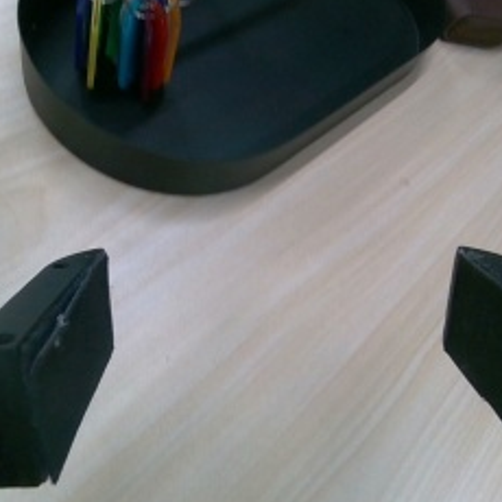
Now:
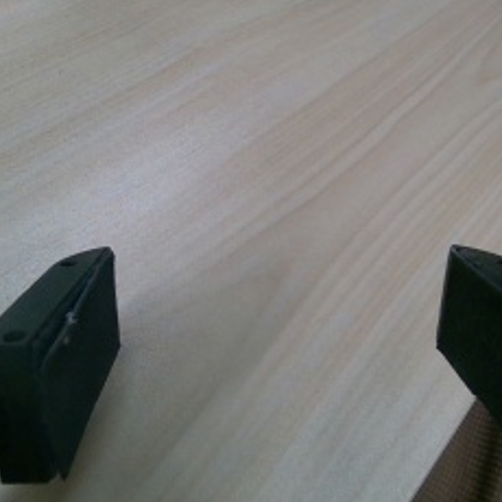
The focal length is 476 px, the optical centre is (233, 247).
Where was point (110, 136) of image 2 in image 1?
[205, 413]
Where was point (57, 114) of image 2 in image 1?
[166, 398]
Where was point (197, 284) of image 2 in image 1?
out of view
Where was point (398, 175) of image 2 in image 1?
[422, 414]
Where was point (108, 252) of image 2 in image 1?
on the gripper
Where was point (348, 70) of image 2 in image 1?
[379, 318]
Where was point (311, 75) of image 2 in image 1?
[351, 328]
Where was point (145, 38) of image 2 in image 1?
[225, 314]
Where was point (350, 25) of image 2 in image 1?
[379, 271]
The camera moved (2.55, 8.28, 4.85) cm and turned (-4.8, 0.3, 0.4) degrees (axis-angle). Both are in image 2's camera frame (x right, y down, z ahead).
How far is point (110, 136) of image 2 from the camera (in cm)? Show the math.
Match in image 1: (205, 413)
Lens distortion: small
With the camera's turn undone = (205, 413) rotated by (4.8, -0.3, -0.4) degrees = (204, 370)
Disparity in y = 370 - 136 = 234 px
Pixels from centre = 370 - 247 = 123 px
Depth = (focal length × move down - pixels from centre × move ahead) / disparity = (476 × 8.28 - 123 × 4.85) / 234 = (3941.28 - 596.55) / 234 = 3344.73 / 234 = 14.3 cm
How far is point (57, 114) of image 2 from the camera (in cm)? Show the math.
Match in image 1: (166, 398)
Lens distortion: small
With the camera's turn undone = (166, 398) rotated by (4.8, -0.3, -0.4) degrees = (166, 356)
Disparity in y = 356 - 114 = 242 px
Pixels from centre = 356 - 247 = 109 px
Depth = (focal length × move down - pixels from centre × move ahead) / disparity = (476 × 8.28 - 109 × 4.85) / 242 = (3941.28 - 528.65) / 242 = 3412.63 / 242 = 14.1 cm
